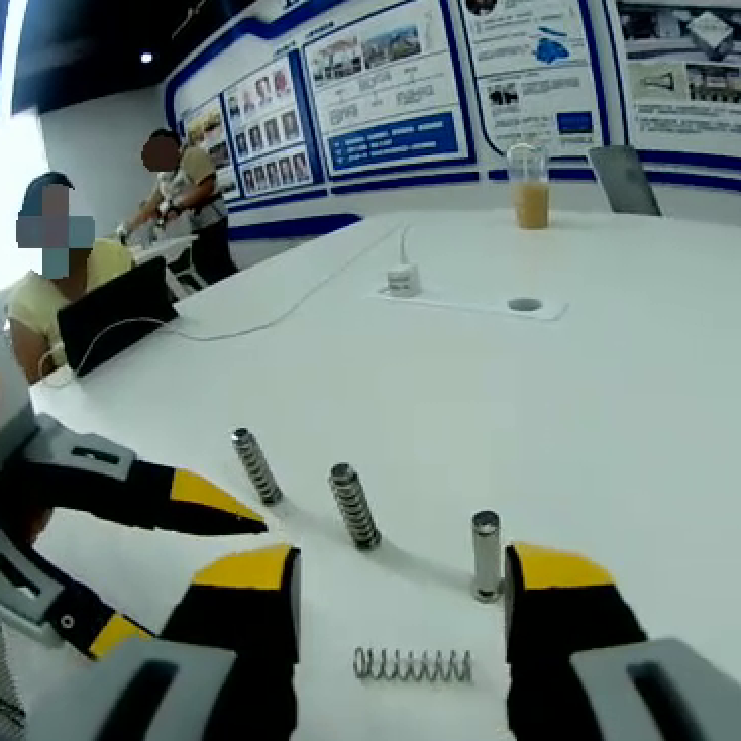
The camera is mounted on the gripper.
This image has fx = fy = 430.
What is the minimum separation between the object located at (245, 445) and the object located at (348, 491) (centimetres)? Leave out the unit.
6.9
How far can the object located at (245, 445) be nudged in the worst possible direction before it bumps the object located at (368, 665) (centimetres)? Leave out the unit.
12.7
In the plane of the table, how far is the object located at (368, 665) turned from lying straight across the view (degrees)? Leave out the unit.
11
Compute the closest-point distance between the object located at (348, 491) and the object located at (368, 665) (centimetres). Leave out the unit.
6.5
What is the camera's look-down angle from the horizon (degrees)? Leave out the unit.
29
